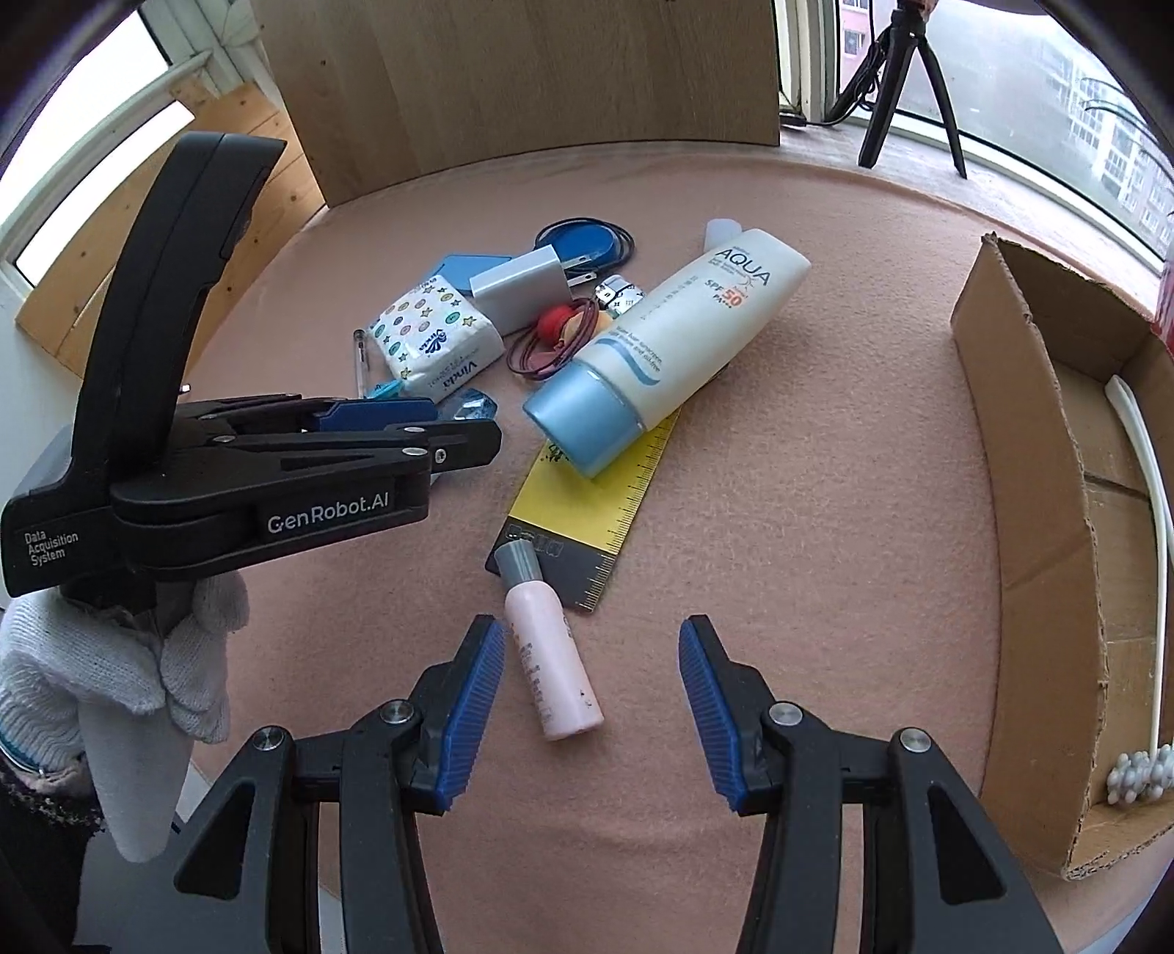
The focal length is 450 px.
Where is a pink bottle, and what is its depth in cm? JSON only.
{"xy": [564, 697], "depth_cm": 13.4}
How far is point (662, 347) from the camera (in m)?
0.159
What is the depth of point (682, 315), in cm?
16.0
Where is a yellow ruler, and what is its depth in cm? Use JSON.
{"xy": [577, 521], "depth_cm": 17.6}
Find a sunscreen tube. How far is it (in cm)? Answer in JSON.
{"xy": [646, 365], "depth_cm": 15.9}
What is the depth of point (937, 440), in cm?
15.5
